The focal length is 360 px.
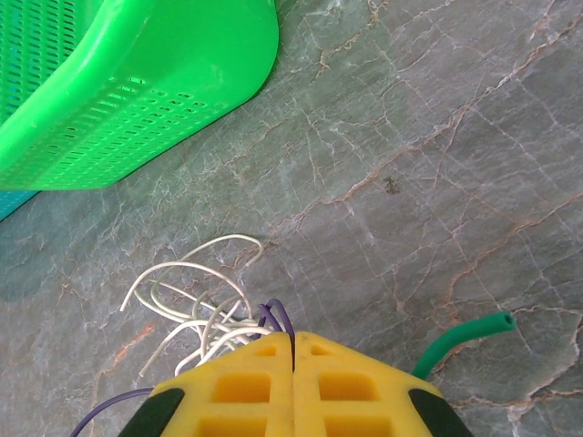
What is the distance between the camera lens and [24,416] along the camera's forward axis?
1.047 ft

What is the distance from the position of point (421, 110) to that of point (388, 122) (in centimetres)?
1.4

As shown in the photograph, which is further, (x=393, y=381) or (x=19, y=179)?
(x=19, y=179)

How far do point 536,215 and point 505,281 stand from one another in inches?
0.97

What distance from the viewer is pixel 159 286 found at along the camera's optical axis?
0.754 ft

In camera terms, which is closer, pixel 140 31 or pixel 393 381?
pixel 393 381

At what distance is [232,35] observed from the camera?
0.155 metres

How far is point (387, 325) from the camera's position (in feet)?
0.467

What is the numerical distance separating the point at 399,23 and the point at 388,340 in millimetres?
136

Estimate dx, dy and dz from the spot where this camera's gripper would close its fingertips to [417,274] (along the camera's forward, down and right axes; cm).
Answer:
(4.5, -1.2, 4.7)

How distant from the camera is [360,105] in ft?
0.531

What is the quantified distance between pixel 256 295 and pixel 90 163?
0.418 feet

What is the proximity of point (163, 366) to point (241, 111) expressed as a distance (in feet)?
0.531

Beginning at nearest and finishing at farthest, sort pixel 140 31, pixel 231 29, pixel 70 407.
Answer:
pixel 140 31 → pixel 231 29 → pixel 70 407

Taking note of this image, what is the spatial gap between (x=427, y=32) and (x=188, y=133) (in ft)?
0.454

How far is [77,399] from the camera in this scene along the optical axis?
10.67 inches

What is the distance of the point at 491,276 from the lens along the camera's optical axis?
4.88 inches

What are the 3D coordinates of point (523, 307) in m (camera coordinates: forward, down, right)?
(0.117, 0.031, 0.076)

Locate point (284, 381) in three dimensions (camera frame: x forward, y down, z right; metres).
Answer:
(0.066, 0.031, -0.002)

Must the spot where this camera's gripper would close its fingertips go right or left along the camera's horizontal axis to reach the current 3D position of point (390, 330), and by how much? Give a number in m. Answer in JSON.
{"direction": "right", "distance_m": 0.038}

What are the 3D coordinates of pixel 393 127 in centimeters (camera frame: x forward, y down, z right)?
(15.1, -3.7, 4.2)

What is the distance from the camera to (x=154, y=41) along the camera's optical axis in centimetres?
12.7

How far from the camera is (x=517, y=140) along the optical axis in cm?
12.4

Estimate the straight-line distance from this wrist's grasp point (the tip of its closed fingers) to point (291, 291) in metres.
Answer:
0.078

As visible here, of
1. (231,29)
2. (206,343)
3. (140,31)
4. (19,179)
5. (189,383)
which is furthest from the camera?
(19,179)

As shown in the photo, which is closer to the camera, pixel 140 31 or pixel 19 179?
pixel 140 31

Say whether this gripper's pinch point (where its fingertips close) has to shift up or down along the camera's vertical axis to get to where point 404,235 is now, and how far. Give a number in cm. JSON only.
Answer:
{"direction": "up", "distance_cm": 2.7}
